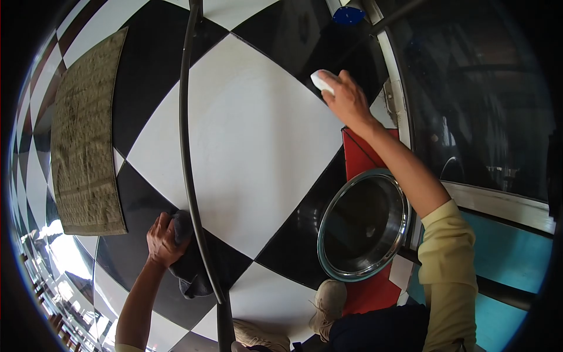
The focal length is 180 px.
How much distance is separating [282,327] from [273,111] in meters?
0.645

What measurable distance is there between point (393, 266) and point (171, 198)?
734mm

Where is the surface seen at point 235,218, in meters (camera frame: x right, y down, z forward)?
(-0.107, 0.093, 0.374)

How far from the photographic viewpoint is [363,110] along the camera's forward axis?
0.297 m

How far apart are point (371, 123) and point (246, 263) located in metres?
0.409

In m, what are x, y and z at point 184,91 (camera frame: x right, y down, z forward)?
(-0.175, -0.146, 0.255)

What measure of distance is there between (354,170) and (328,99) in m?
0.193

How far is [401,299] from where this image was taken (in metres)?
0.584

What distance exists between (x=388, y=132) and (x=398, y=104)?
24.0 cm

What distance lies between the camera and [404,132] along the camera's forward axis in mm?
432

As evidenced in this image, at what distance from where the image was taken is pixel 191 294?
1.136 ft

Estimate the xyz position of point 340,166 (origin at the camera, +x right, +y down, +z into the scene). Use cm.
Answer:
(14.0, -2.2, 43.4)

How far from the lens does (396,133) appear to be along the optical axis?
462 mm

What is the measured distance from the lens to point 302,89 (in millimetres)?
380

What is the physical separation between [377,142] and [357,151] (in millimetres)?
150

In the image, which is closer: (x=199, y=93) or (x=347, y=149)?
(x=199, y=93)

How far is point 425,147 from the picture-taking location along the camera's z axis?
15.86 inches

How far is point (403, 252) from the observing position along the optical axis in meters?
0.413

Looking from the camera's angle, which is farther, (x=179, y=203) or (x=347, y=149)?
(x=347, y=149)

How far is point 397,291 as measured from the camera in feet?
1.822
